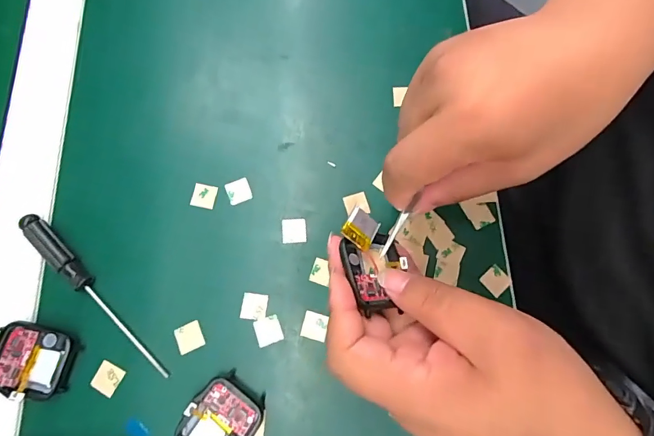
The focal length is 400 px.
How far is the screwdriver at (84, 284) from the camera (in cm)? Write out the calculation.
Edge pixels: (23, 217), (167, 377)
Actual size parallel to the image plane ≈ 13.2 cm
Apparent size = √((167 - 23)² + (377 - 217)²) = 215 px
Distance = focal length × actual size / apparent size = 400 × 13.2 / 215 = 24.6 cm
